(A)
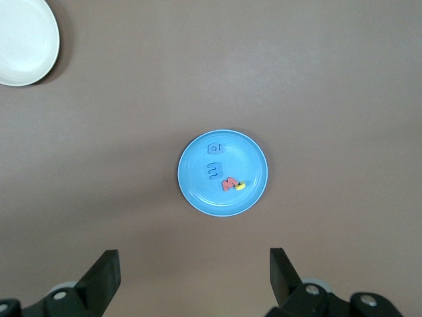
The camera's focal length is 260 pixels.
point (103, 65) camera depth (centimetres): 54
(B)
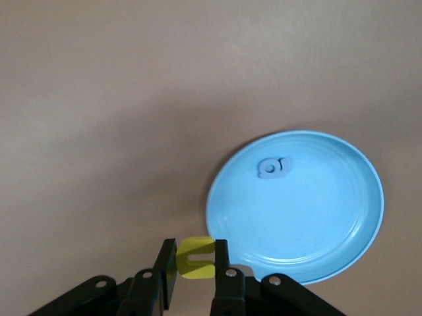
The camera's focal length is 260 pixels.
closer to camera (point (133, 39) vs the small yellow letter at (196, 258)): small yellow letter at (196, 258)
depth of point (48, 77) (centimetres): 28
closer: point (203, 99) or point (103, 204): point (203, 99)
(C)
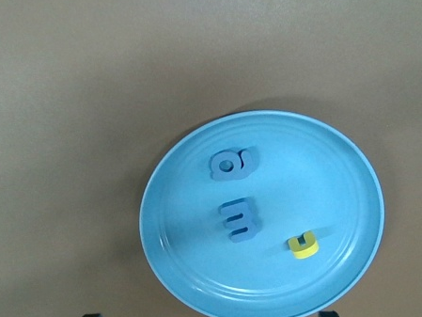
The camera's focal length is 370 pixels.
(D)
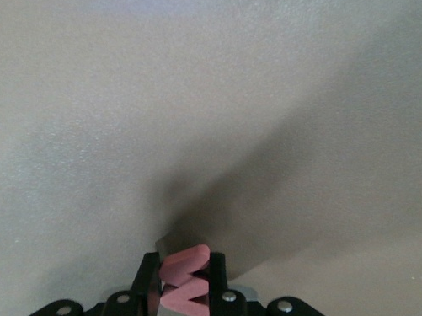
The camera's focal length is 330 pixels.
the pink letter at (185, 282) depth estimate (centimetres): 16
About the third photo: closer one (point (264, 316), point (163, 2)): point (163, 2)
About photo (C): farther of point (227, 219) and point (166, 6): point (227, 219)
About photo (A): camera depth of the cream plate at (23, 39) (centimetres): 52
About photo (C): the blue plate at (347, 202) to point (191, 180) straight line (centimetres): 13
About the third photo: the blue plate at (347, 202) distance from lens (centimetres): 30
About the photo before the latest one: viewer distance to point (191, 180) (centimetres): 30
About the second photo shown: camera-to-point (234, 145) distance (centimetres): 30
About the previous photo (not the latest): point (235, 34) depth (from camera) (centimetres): 27
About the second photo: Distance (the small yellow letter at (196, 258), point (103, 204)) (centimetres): 21
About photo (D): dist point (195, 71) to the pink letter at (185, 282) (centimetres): 10
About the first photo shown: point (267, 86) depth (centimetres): 55
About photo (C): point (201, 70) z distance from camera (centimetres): 28
